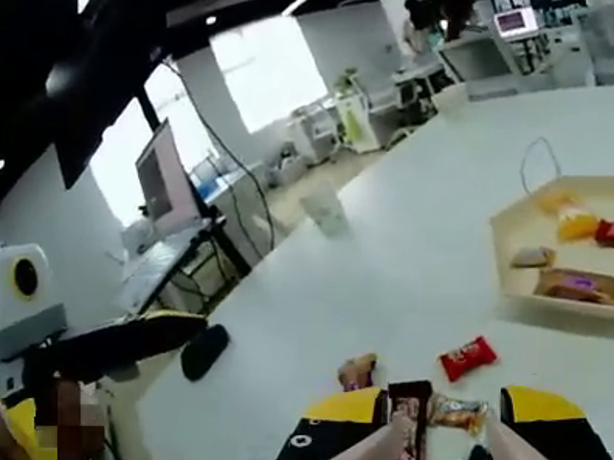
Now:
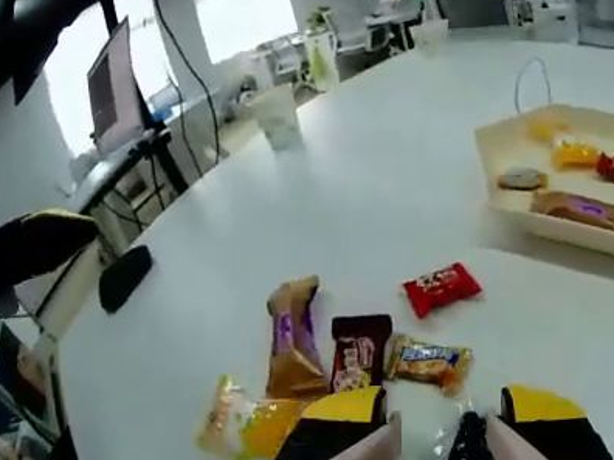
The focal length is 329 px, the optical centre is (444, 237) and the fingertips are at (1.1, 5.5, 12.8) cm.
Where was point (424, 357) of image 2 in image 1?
[455, 409]
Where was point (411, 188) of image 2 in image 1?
[442, 271]
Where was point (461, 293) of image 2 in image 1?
[483, 360]
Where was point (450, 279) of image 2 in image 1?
[473, 351]
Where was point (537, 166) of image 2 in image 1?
[544, 243]
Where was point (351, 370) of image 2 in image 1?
[403, 420]
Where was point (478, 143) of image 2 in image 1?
[492, 230]
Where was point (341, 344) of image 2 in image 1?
[395, 402]
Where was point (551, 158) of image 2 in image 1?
[556, 233]
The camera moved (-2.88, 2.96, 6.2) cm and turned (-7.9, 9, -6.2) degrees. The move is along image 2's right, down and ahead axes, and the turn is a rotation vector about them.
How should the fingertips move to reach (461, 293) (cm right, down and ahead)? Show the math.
In image 1: (483, 360)
Lens distortion: small
With the camera's turn undone = (483, 360) rotated by (7.9, -9, 6.2) degrees = (420, 311)
Shift in x = 420 - 461 = -41 px
Pixels from centre = 420 - 444 = -24 px
Depth = (focal length * move right - pixels from centre * move ahead) / shift = (329 * (-2.88) - (-24) * 6.2) / (-41) = (-947.52 - (-148.8)) / (-41) = -798.72 / (-41) = 19.5 cm
Right of the camera = (x - centre x) * depth / focal length = (461 - 444) * 19.5 / 329 = 1.0 cm
Down from the camera = (y - centre y) * depth / focal length = (293 - 237) * 19.5 / 329 = 3.3 cm
From the fingertips = (right, down, depth) - fingertips = (1.0, 3.3, 19.5) - (1.1, 5.5, 12.8) = (-0.1, -2.2, 6.7) cm
Would closing now pinch that exact spot? no
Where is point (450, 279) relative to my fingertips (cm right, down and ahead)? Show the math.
In image 1: (473, 351)
Lens distortion: small
With the camera's turn undone = (473, 351) rotated by (7.9, -9, 6.2) degrees = (411, 302)
Shift in x = 411 - 450 = -39 px
Pixels from centre = 411 - 444 = -33 px
Depth = (focal length * move right - pixels from centre * move ahead) / shift = (329 * (-2.88) - (-33) * 6.2) / (-39) = (-947.52 - (-204.6)) / (-39) = -742.92 / (-39) = 19.0 cm
Right of the camera = (x - centre x) * depth / focal length = (450 - 444) * 19.0 / 329 = 0.3 cm
Down from the camera = (y - centre y) * depth / focal length = (279 - 237) * 19.0 / 329 = 2.4 cm
From the fingertips = (right, down, depth) - fingertips = (0.3, 2.4, 19.0) - (1.1, 5.5, 12.8) = (-0.8, -3.1, 6.2) cm
Would closing now pinch that exact spot? no
